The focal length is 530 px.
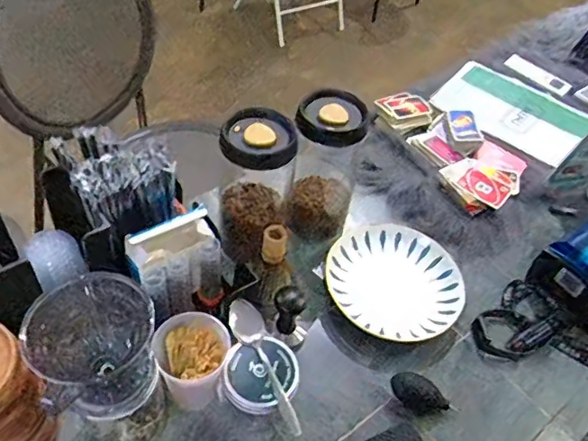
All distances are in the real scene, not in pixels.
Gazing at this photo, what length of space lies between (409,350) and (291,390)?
7.75 inches

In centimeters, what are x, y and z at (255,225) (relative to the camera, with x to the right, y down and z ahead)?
(-5.6, 0.7, 77.1)

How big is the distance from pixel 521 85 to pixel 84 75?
41.14 inches

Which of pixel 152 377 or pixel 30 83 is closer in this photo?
pixel 152 377

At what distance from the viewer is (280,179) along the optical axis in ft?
2.595

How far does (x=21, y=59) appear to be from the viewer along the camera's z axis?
126.8 cm

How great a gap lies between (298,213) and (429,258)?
0.721ft

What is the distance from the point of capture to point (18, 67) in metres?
1.277

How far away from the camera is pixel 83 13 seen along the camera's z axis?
3.997ft

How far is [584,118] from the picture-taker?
3.964ft

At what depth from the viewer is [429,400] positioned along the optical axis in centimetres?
69.1

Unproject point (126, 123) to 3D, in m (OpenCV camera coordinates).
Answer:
(-0.441, -0.255, 1.400)

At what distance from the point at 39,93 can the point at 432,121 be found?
3.111 ft

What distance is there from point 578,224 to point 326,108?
575 millimetres

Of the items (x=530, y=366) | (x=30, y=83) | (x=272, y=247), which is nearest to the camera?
(x=272, y=247)

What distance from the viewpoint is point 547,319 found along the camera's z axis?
0.811 m

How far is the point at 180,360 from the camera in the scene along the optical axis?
0.642 m

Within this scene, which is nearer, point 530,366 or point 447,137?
point 530,366

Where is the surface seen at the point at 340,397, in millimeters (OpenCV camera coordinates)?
(62, 234, 706)

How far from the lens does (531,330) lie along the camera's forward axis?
2.620 ft

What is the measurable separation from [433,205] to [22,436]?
2.252 feet

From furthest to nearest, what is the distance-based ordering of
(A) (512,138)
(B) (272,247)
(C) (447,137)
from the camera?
1. (A) (512,138)
2. (C) (447,137)
3. (B) (272,247)
